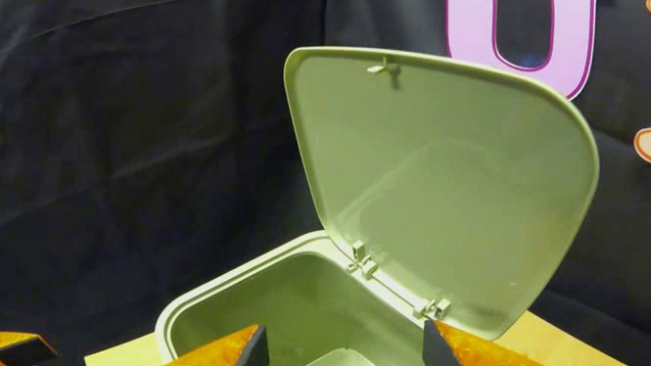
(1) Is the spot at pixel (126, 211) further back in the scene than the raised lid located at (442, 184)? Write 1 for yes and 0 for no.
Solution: 1
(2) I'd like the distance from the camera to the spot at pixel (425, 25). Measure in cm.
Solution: Estimated at 53 cm.
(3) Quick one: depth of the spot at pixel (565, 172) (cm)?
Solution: 9 cm from the camera.
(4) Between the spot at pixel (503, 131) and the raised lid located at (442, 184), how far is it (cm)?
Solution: About 5 cm apart.
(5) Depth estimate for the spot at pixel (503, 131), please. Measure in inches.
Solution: I'd estimate 4 in.
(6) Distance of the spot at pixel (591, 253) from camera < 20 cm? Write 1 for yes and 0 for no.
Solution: 0
